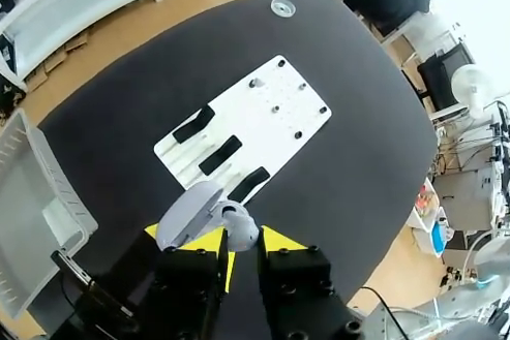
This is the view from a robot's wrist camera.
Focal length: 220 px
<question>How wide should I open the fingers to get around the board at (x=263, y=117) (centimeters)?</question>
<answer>15.9 centimetres</answer>
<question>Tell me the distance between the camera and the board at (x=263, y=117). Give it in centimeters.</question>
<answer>37.0 centimetres</answer>
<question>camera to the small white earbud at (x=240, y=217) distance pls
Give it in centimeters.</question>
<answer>11.4 centimetres</answer>
